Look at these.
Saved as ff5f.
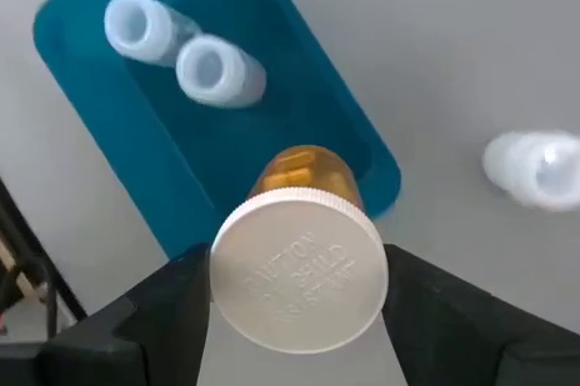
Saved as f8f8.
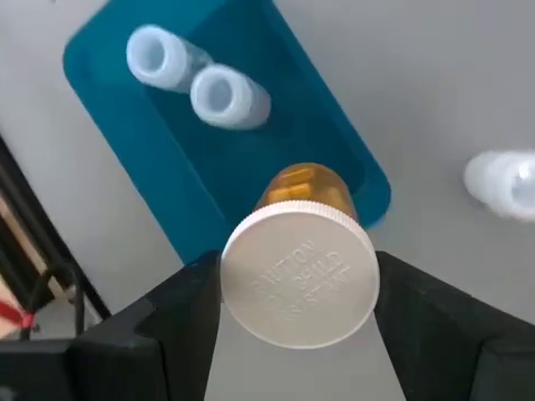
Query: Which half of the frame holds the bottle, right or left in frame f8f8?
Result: Left
